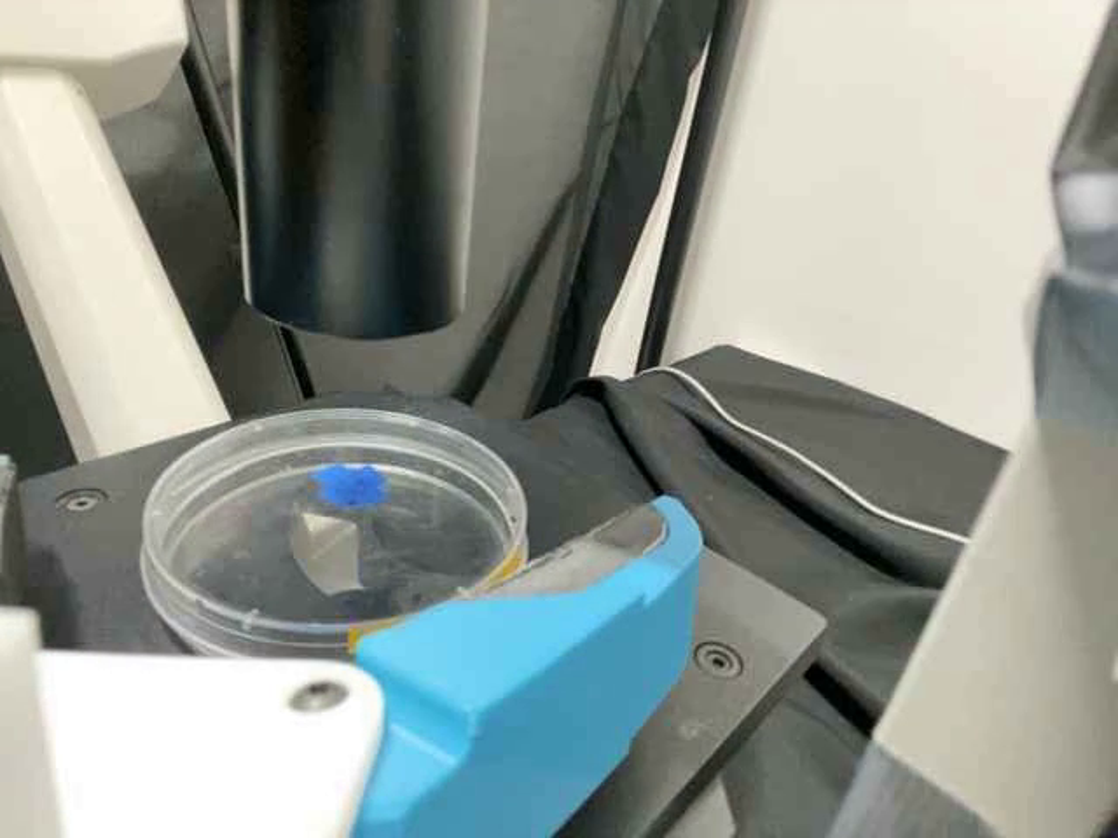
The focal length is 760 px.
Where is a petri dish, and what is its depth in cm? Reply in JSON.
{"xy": [308, 528], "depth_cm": 19.8}
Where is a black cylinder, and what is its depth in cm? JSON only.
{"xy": [358, 91], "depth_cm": 13.0}
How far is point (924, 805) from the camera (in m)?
0.088
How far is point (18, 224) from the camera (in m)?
0.259
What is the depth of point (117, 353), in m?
0.259
